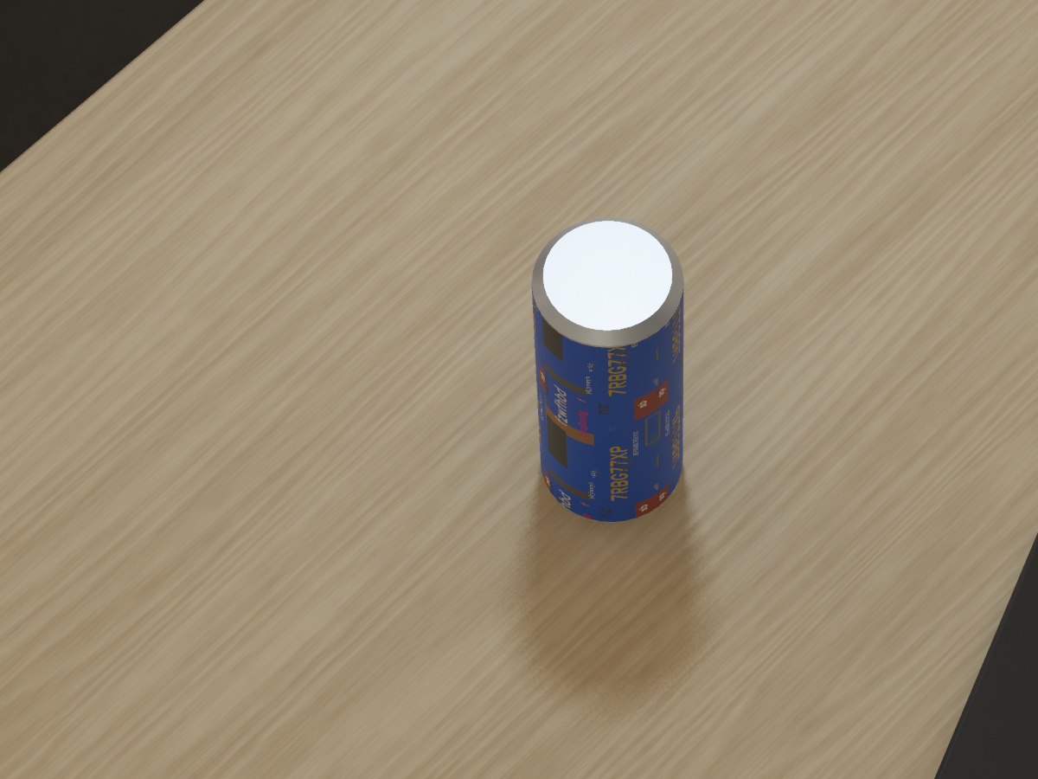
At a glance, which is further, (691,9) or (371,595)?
(691,9)

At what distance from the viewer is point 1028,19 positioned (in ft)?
5.67

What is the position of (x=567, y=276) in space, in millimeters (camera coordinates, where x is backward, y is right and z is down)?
(-1516, 17, -39)

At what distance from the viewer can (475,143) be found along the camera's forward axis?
1.71m

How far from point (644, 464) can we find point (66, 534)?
0.22m

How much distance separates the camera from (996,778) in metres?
1.55

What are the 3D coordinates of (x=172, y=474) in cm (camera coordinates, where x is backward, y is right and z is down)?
(-163.5, -13.0, 3.2)

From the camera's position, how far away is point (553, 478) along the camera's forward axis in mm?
1607

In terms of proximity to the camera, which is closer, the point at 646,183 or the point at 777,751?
the point at 777,751

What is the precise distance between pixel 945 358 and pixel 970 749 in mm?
168

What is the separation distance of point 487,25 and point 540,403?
0.22 metres

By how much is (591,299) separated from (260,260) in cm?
21.3

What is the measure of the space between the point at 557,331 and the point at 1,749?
0.854 feet

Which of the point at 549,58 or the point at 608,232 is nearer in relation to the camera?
the point at 608,232

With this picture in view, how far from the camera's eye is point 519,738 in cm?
157.4

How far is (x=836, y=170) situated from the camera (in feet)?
5.56

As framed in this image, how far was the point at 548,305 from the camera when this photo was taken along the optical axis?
1.51 m

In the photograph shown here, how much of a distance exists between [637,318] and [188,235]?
0.25 m

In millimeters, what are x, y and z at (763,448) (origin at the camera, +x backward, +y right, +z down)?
(-1633, 92, 22)

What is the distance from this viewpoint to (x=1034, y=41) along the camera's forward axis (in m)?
1.72

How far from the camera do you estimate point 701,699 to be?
1580mm
